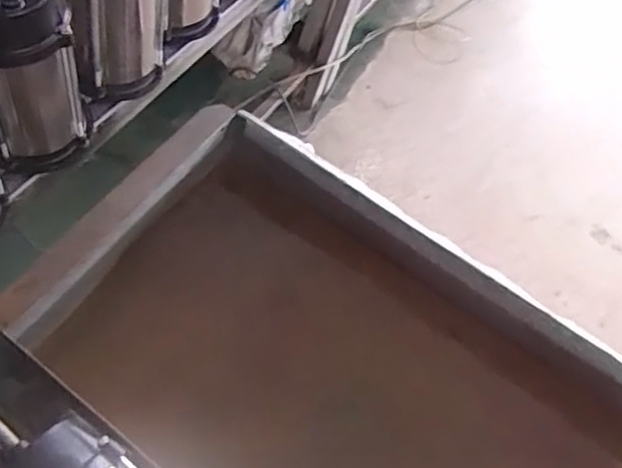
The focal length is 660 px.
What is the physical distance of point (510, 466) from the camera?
91.3cm

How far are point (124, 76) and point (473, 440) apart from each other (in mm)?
660

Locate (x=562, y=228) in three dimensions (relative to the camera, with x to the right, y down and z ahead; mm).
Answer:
(674, -24, 1895)

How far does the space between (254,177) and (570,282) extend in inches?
44.32

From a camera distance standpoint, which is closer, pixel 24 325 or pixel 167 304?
pixel 24 325

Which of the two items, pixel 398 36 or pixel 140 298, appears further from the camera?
pixel 398 36

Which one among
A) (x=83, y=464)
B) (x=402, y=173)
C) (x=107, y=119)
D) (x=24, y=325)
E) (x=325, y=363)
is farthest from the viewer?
(x=402, y=173)

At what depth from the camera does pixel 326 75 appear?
183.7cm

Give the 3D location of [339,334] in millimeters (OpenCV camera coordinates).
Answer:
(37, 140, 967)

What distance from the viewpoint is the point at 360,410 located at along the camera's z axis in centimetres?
92.3

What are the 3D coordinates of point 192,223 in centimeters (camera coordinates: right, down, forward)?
(-16.9, -1.6, 93.5)

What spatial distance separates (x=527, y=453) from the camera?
92.3 cm

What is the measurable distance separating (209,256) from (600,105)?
171.6 cm

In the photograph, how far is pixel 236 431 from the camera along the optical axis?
852 mm

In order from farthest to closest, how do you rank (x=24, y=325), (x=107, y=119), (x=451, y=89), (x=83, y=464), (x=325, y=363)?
(x=451, y=89), (x=325, y=363), (x=107, y=119), (x=24, y=325), (x=83, y=464)

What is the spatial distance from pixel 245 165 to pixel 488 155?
3.986ft

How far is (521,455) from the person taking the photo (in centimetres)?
92.1

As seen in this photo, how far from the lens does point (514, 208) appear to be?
74.35 inches

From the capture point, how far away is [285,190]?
3.115 ft

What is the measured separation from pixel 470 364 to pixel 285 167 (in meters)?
0.380

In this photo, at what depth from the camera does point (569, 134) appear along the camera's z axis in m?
2.115

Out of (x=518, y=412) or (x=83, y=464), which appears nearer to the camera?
(x=83, y=464)

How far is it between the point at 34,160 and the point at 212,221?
280mm
